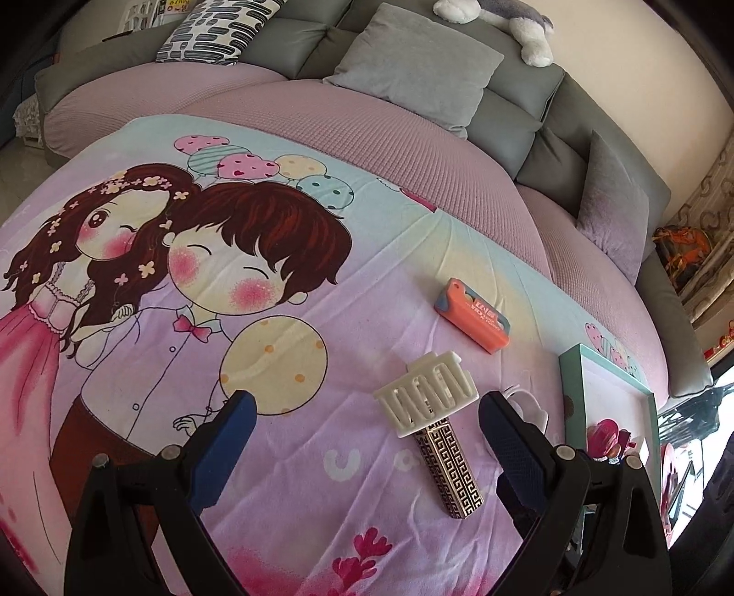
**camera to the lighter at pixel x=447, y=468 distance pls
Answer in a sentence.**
Relative to the camera, the lighter at pixel x=447, y=468 sits at a depth of 0.147 m.

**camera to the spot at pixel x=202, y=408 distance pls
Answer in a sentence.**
Relative to the camera, the spot at pixel x=202, y=408 sits at a depth of 0.127 m.

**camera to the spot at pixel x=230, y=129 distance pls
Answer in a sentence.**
Relative to the camera, the spot at pixel x=230, y=129 sits at a depth of 0.275 m.

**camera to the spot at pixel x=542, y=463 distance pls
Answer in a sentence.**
Relative to the camera, the spot at pixel x=542, y=463 sits at a depth of 0.061 m.

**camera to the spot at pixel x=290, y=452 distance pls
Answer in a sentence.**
Relative to the camera, the spot at pixel x=290, y=452 sits at a depth of 0.134 m.

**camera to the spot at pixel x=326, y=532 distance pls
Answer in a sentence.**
Relative to the camera, the spot at pixel x=326, y=532 sits at a depth of 0.115 m.

